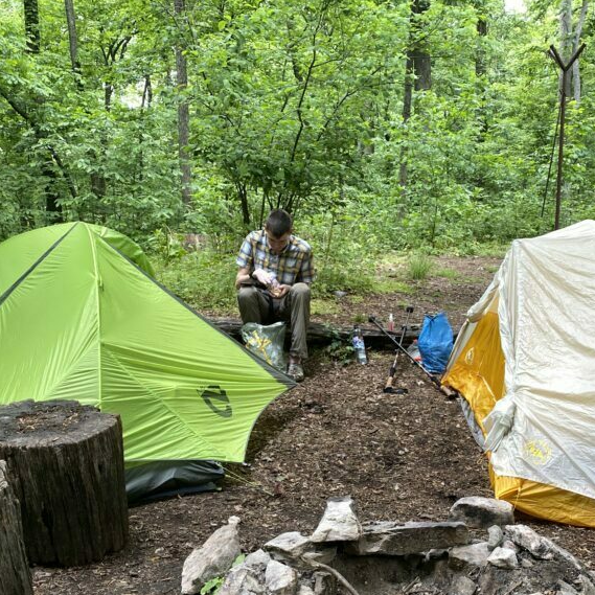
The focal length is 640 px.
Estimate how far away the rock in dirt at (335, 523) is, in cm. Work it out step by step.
Edges: (310, 535), (360, 535)
Actual size ≈ 21.6 cm
Size in pixels = 360 - 310 = 50 px
Depth = focal length × actual size / size in pixels = 640 × 21.6 / 50 = 276.5 cm
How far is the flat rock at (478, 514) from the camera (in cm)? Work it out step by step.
Edges: (449, 512), (514, 512)
Actual size ≈ 32.5 cm
Size in pixels = 514 - 449 = 65 px
Depth = focal length × actual size / size in pixels = 640 × 32.5 / 65 = 320.0 cm
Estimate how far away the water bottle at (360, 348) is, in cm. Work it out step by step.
Edges: (355, 327), (363, 365)
Actual size ≈ 37.5 cm
Size in pixels = √((363 - 355)² + (365 - 327)²) = 39 px
Depth = focal length × actual size / size in pixels = 640 × 37.5 / 39 = 615.4 cm
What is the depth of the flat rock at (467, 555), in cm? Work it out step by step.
Edges: (449, 558), (490, 553)
Actual size ≈ 17.9 cm
Size in pixels = √((490 - 449)² + (558 - 553)²) = 41 px
Depth = focal length × actual size / size in pixels = 640 × 17.9 / 41 = 279.4 cm
